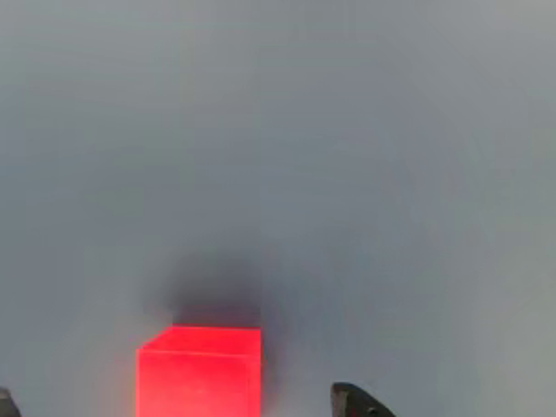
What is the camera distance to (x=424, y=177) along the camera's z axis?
6.56 inches

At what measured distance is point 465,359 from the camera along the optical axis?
16.5 centimetres

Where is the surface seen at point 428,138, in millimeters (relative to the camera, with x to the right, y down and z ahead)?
(53, -25, 166)

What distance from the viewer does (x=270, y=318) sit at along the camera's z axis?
166mm

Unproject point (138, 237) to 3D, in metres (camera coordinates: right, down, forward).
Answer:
(-0.053, 0.011, 0.166)

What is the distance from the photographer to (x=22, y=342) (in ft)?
0.539

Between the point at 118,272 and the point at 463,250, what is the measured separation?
0.127m

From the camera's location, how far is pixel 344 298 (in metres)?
0.166

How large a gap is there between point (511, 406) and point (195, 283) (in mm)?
120

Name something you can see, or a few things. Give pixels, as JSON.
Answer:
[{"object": "red cube", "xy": [200, 403]}]

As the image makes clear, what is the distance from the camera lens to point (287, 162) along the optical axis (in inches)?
6.56

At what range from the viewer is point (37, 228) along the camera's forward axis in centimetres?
16.6

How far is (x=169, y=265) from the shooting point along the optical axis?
0.545 feet

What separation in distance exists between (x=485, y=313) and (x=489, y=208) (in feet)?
0.122

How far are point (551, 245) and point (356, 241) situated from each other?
6.8cm
